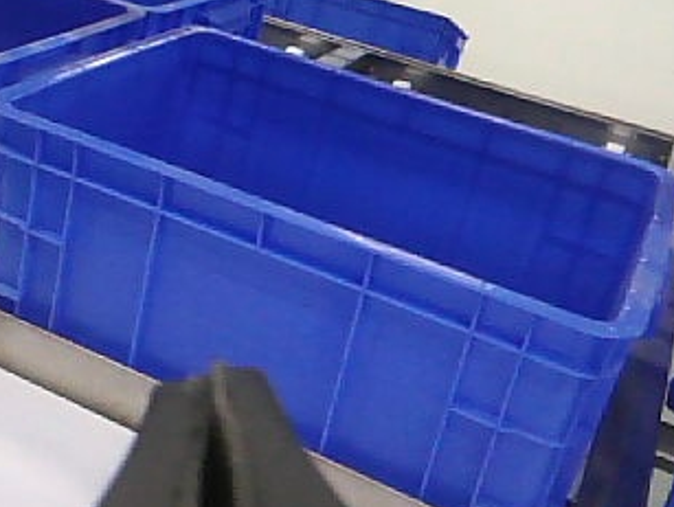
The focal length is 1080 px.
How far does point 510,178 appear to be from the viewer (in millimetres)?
905

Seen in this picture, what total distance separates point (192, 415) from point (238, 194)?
552 mm

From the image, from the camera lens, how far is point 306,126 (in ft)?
3.102

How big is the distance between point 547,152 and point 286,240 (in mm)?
324

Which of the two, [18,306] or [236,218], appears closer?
[236,218]

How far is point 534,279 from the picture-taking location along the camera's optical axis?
92.1 cm

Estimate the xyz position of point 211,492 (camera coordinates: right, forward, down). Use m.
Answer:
(-0.011, 0.093, 0.020)

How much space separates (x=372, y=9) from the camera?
2259mm

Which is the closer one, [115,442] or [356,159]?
[115,442]

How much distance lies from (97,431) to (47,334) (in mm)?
76

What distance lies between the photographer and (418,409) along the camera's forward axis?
656 millimetres

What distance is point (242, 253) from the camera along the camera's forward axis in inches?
25.93

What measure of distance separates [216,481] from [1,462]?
0.578 metres

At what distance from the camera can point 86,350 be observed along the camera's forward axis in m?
0.715

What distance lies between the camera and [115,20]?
0.917m

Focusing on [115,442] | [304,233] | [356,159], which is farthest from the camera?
[356,159]

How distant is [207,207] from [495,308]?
0.178 meters

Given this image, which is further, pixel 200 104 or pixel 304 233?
pixel 200 104

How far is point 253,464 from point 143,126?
2.748 ft

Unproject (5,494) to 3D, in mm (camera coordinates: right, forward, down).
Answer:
(-186, 603, 136)

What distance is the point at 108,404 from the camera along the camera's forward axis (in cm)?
71.9

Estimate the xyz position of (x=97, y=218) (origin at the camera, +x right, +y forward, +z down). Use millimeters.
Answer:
(-154, 686, -22)

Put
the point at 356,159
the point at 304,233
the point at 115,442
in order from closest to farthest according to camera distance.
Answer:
the point at 304,233 < the point at 115,442 < the point at 356,159
